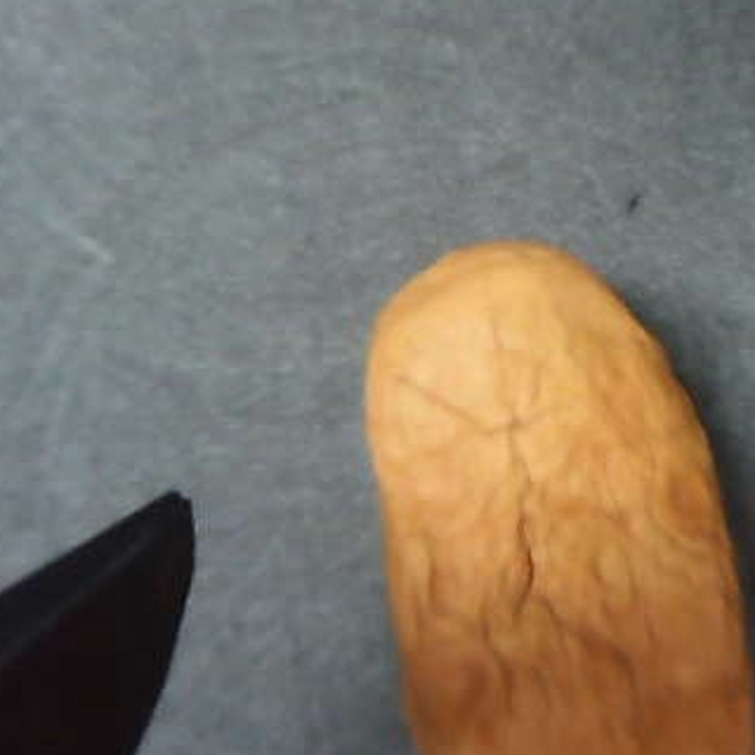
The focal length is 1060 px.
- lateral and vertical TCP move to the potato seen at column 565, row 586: 0.6 centimetres right, 1.7 centimetres down
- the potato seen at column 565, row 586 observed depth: 13.9 centimetres
